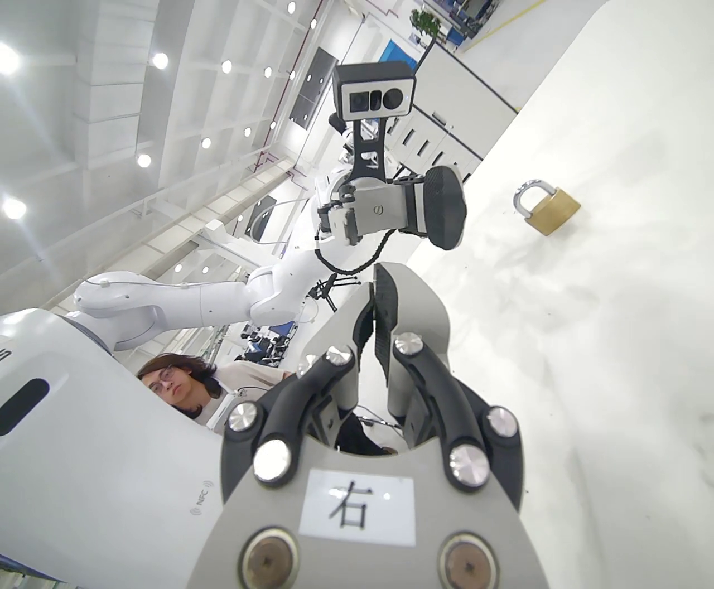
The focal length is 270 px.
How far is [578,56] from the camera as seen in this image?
371 millimetres

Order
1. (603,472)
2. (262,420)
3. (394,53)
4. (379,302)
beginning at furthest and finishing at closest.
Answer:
1. (394,53)
2. (603,472)
3. (379,302)
4. (262,420)

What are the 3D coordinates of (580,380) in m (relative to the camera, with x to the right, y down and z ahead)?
(0.161, 0.074, 0.188)

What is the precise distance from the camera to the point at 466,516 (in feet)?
0.159

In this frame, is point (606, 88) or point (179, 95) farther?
point (179, 95)

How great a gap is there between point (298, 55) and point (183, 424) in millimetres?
6634

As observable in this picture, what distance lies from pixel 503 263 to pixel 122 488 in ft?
1.702

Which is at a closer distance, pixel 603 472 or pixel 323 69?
pixel 603 472

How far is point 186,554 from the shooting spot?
26.5cm

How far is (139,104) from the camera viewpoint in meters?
2.880

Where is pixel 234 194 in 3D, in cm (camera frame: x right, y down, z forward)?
(-254.3, -171.6, 536.7)

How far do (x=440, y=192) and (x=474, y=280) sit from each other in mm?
232

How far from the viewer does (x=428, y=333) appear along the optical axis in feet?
0.311

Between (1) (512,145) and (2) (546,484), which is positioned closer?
(2) (546,484)

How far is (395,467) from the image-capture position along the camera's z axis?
5.6 cm

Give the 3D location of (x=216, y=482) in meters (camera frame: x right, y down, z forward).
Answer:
(-0.185, 0.264, 0.327)

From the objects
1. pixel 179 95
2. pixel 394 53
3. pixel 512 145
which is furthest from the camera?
pixel 179 95

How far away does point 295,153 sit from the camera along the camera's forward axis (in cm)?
580.6

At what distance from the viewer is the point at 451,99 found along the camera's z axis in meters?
1.686

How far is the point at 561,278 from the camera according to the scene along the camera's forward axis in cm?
24.4

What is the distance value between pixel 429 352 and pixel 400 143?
2.066 metres

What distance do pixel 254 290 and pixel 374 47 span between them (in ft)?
20.693

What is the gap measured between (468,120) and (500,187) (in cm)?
166.4
